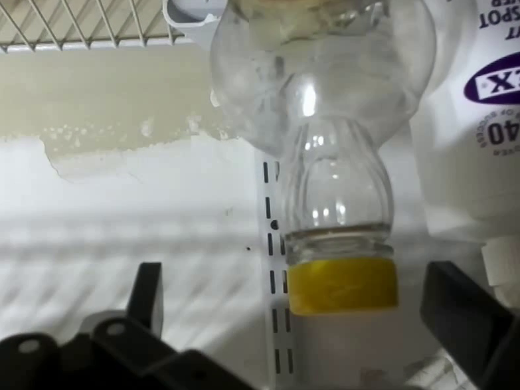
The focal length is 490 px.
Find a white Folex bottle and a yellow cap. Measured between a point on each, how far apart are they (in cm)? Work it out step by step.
White Folex bottle: at (503, 143), depth: about 22.9 cm
Yellow cap: at (344, 284), depth: about 14.7 cm
Difference across the image: about 11.3 cm
Depth difference = 22.9 - 14.7 = 8.2 cm
Total distance = sqrt(difference across the image^2 + depth difference^2) = sqrt(11.3^2 + 8.2^2) = 14.0 cm
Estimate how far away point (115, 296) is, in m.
0.421
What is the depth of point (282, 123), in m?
0.173
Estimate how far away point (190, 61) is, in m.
0.466
